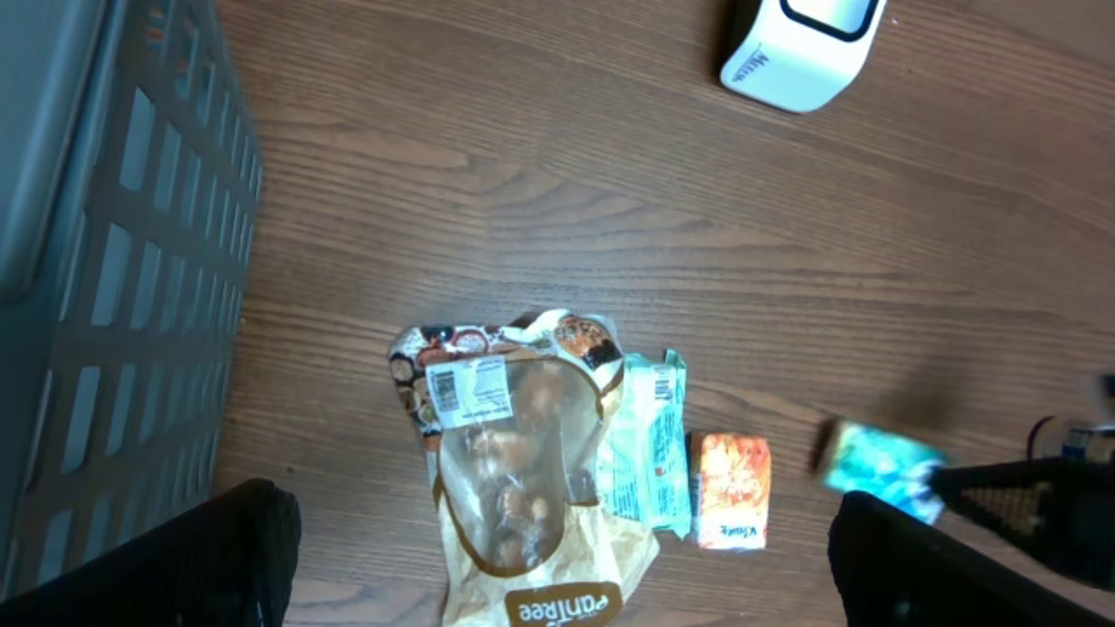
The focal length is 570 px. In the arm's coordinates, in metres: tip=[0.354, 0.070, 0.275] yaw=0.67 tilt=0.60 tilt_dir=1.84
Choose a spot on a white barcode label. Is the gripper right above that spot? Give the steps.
White barcode label: pixel (466, 384)
Going straight down, the gripper lands at: (447, 408)
Offset right in the picture ≈ 0.010 m
Offset up in the picture ≈ 0.015 m
Picture right, in the arm's axes = (cos(yaw), sin(yaw)) = (cos(0.67), sin(0.67)) = (0.784, 0.621)
Picture up, in the arm's axes = (-sin(yaw), cos(yaw)) = (-0.621, 0.784)
Move = offset right × picture right + offset up × picture up = 0.010 × (0.784, 0.621) + 0.015 × (-0.621, 0.784) = (-0.001, 0.018) m
Target = tip + move = (0.354, 0.070) + (-0.001, 0.018) = (0.353, 0.088) m
Distance to move = √((-0.001)² + 0.018²) = 0.018 m
Lined up (within 0.02 m)? 0.018 < 0.02, so yes
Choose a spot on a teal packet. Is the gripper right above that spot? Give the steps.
Teal packet: pixel (640, 455)
Going straight down, the gripper lands at: (447, 408)
Offset right in the picture ≈ 0.127 m
Offset up in the picture ≈ -0.032 m
Picture right, in the arm's axes = (cos(yaw), sin(yaw)) = (cos(0.67), sin(0.67)) = (0.784, 0.621)
Picture up, in the arm's axes = (-sin(yaw), cos(yaw)) = (-0.621, 0.784)
Move = offset right × picture right + offset up × picture up = 0.127 × (0.784, 0.621) + (-0.032) × (-0.621, 0.784) = (0.119, 0.054) m
Target = tip + move = (0.354, 0.070) + (0.119, 0.054) = (0.473, 0.124) m
Distance to move = √(0.119² + 0.054²) = 0.131 m
Lined up (within 0.02 m)? 0.131 ≥ 0.02, so no
